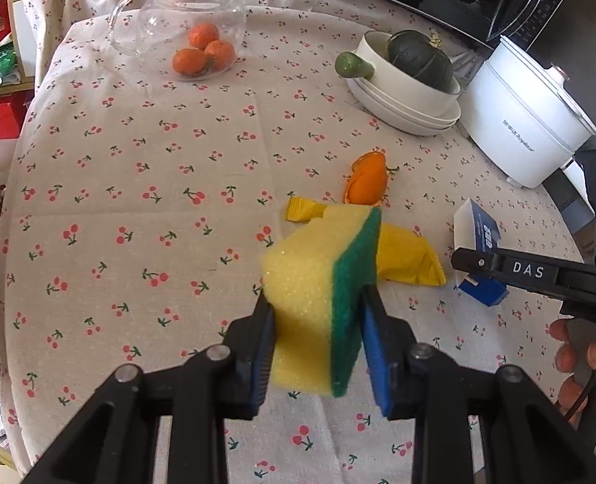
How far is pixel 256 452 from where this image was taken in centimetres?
15.8

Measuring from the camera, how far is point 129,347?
0.544ft

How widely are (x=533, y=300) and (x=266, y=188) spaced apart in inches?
12.90

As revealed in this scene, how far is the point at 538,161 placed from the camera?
0.349 metres

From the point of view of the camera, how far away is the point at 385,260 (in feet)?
0.747

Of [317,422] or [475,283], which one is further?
[475,283]

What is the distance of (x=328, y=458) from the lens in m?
0.166

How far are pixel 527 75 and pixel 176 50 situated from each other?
17.89 inches

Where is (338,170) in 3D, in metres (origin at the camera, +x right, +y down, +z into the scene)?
(0.039, -0.069, 0.291)

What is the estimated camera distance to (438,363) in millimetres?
71

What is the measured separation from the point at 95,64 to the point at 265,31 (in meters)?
0.251

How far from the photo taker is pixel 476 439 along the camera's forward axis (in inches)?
7.17

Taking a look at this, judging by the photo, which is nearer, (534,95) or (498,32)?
(534,95)

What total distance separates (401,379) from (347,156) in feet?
0.870

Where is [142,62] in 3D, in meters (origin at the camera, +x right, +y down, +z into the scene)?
(-0.190, -0.207, 0.287)

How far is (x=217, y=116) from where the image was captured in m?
0.281

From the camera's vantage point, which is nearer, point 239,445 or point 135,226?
point 239,445

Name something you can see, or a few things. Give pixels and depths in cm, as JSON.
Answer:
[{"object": "round table", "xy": [156, 182], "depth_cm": 22.6}, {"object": "wrapper", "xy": [407, 260], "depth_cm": 23.6}]
